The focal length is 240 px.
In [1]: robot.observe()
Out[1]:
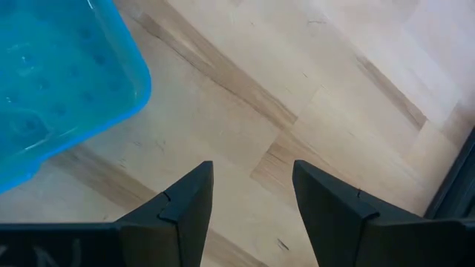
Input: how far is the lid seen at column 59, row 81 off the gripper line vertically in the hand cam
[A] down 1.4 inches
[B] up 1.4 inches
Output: [B] up 1.4 inches
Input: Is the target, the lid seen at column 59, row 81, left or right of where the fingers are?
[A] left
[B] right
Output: [A] left
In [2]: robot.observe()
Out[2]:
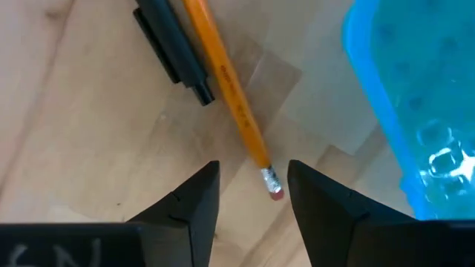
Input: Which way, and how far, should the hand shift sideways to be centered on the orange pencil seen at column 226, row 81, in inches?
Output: Left 0.6 inches
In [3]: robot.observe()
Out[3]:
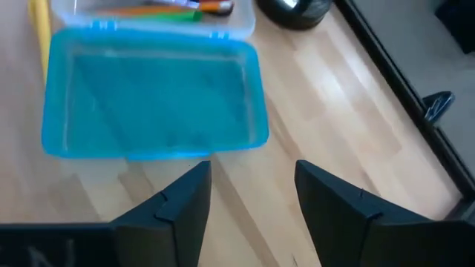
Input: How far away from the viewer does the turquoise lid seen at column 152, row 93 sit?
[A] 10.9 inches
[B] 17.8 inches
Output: [A] 10.9 inches
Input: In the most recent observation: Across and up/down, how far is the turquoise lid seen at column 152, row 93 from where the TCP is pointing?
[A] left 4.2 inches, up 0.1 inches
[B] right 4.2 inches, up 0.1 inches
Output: [A] left 4.2 inches, up 0.1 inches
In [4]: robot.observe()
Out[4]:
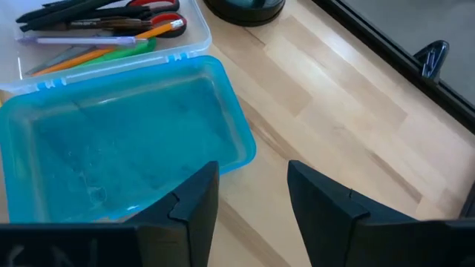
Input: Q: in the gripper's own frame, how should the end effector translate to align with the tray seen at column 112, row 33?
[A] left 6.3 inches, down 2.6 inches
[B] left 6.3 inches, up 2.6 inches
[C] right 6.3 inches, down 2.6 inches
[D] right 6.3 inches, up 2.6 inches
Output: [B] left 6.3 inches, up 2.6 inches
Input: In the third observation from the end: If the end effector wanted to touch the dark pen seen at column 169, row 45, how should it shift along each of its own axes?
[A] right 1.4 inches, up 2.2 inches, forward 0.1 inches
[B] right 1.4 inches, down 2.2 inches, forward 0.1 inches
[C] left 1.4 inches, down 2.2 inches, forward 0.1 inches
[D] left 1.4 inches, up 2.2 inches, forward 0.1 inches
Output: [D] left 1.4 inches, up 2.2 inches, forward 0.1 inches
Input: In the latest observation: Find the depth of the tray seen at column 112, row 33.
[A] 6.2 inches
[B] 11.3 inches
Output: [B] 11.3 inches
